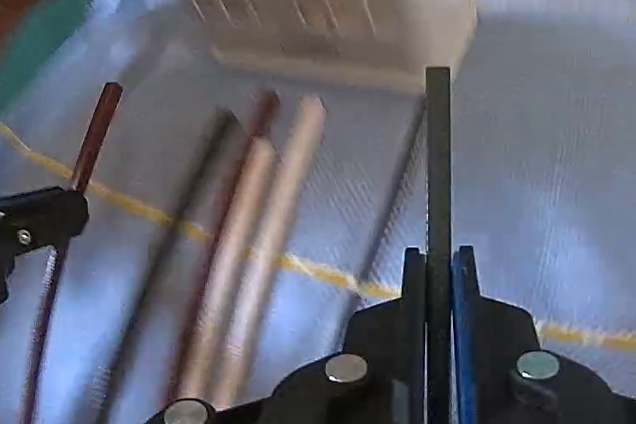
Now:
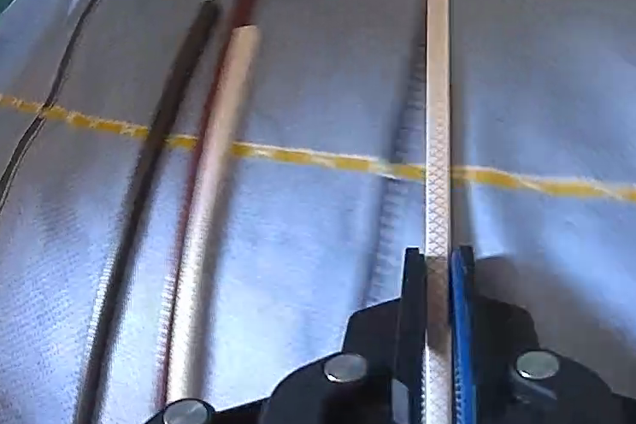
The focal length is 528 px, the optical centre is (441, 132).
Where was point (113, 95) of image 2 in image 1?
[136, 175]
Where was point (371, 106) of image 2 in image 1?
[356, 232]
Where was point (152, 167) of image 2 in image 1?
[166, 247]
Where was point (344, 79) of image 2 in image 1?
[335, 203]
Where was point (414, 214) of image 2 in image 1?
hidden
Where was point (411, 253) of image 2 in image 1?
on the gripper
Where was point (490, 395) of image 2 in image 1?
on the gripper
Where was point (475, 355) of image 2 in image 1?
on the gripper
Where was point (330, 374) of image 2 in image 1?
on the gripper
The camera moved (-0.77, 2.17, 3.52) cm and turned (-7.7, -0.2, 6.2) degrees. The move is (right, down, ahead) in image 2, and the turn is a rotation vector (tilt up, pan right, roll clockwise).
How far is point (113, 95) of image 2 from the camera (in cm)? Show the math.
Match in image 1: (136, 175)
Lens distortion: too large to triangulate
Estimated depth ~ 18.5 cm
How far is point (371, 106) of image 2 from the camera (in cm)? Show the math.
Match in image 1: (356, 232)
Lens distortion: small
Corrected for the turn = (356, 232) rotated by (7.7, 0.2, -6.2) degrees = (367, 168)
Parallax in y = 168 - 106 = 62 px
Pixels from centre = 168 - 132 = 36 px
Depth = (focal length * move down - pixels from centre * move ahead) / parallax = (528 * 2.17 - 36 * 3.52) / 62 = (1145.76 - 126.72) / 62 = 1019.04 / 62 = 16.4 cm
